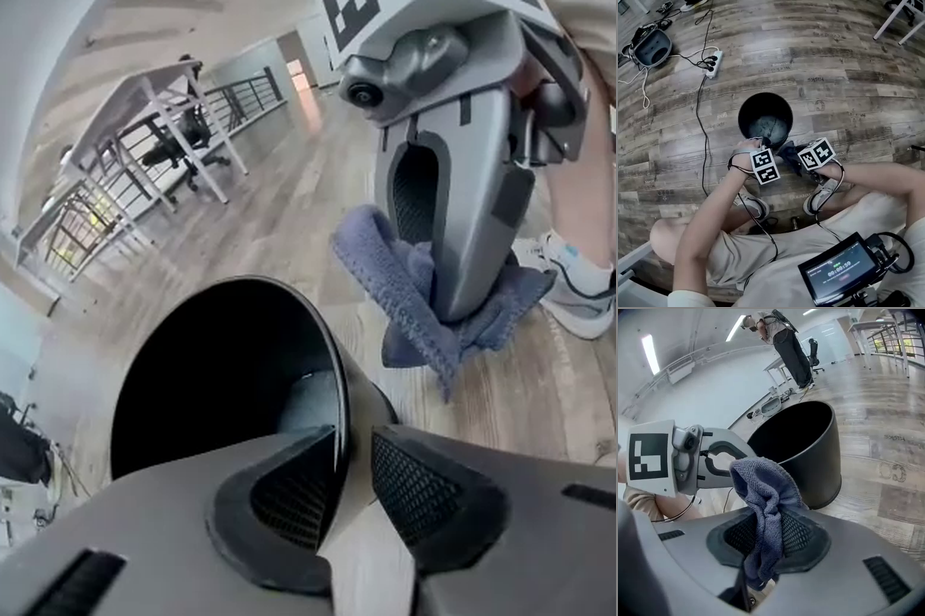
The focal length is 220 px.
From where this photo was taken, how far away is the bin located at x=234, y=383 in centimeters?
around 22 centimeters
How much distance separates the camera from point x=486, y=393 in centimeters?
around 24 centimeters
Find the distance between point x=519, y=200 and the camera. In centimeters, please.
around 6 centimeters
